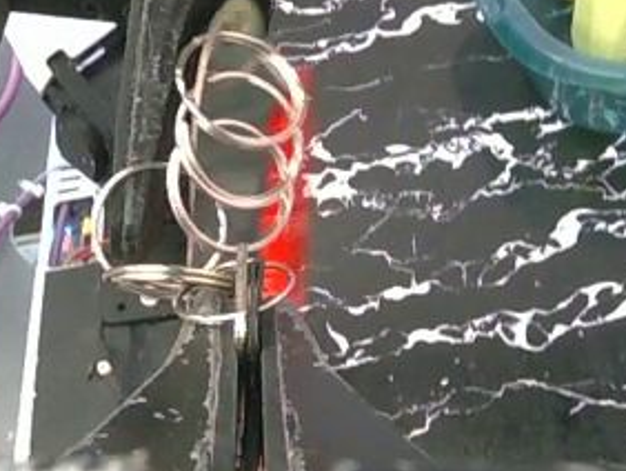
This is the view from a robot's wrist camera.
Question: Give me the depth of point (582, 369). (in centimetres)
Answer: 49.6 centimetres

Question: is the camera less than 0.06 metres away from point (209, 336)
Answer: No

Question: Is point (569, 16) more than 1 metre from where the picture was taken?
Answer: No

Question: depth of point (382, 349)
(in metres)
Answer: 0.518 metres

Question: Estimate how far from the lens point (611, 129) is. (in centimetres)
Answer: 59.0 centimetres

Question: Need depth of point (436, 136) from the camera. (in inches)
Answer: 23.9 inches

